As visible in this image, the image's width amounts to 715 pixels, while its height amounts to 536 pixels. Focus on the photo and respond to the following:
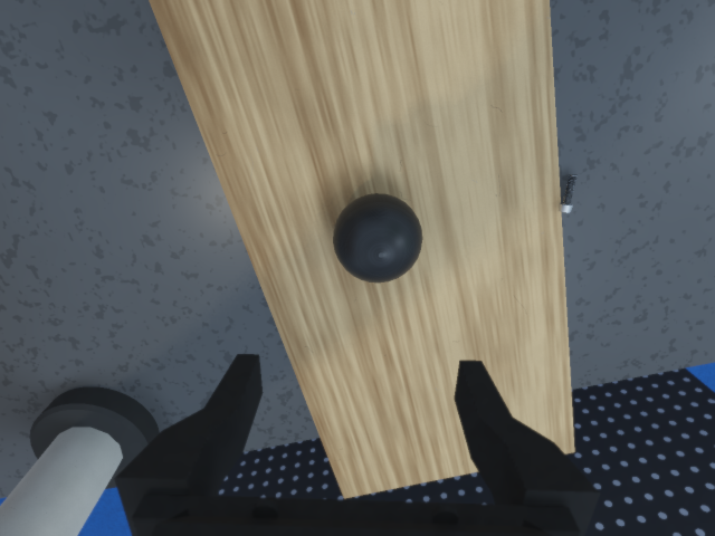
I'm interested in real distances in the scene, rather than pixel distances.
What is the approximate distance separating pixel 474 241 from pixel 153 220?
0.214 metres

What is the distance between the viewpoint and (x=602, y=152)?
0.859 ft

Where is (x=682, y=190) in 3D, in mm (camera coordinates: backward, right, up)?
(-273, 214, 51)

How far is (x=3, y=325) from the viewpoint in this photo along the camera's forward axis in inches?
11.82

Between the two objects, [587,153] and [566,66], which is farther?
[587,153]

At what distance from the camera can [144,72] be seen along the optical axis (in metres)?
0.237

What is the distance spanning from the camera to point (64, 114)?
24.4cm

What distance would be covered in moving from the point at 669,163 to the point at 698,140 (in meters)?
0.020

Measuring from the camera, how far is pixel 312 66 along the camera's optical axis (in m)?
0.236

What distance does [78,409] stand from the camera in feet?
1.003

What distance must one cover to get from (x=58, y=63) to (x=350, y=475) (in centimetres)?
36.6

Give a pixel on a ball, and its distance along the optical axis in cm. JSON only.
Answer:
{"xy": [378, 238], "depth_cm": 22.4}

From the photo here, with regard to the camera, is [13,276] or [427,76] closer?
[427,76]

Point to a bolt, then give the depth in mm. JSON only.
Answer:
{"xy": [568, 194], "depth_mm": 265}

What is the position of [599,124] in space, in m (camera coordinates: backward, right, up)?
(-0.255, 0.149, 0.088)

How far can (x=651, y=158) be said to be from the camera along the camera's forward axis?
264 millimetres

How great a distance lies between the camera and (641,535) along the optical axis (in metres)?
0.531

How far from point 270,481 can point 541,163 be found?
703 millimetres

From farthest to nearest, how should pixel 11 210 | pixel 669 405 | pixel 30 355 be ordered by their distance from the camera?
pixel 669 405
pixel 30 355
pixel 11 210
